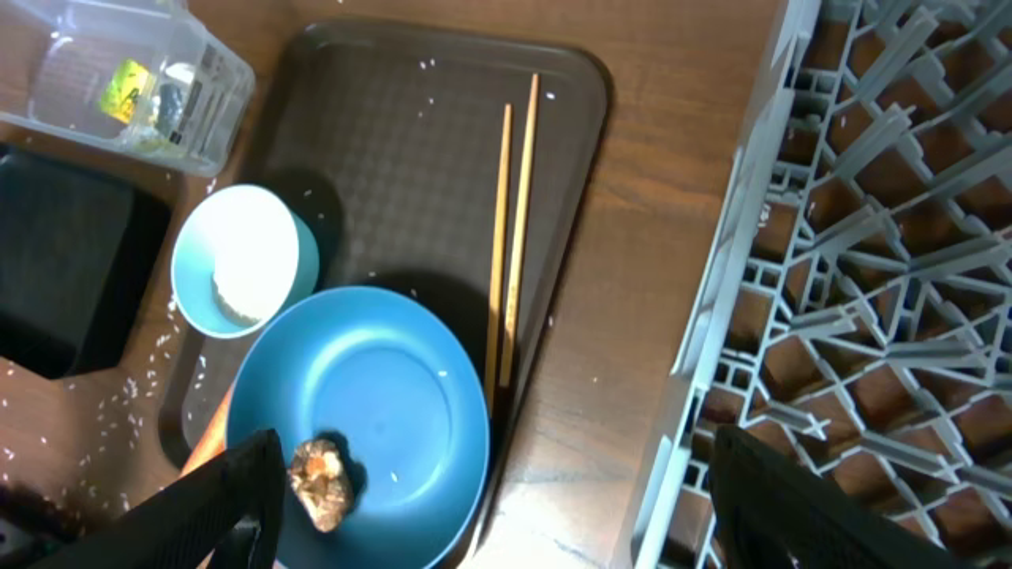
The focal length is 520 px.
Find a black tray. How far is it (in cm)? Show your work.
Location: (83, 226)
Opposite edges: (30, 369), (88, 170)
Apparent size = √((88 - 30)² + (369 - 170)²) = 207 px
True size ≈ 20.0 cm
Distance = focal length × true size / apparent size = 520 × 20.0 / 207 = 50.2 cm
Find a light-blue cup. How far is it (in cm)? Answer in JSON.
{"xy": [244, 218], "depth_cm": 42.7}
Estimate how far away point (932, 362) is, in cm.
28.1
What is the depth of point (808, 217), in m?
0.33
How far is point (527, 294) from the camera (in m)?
0.38
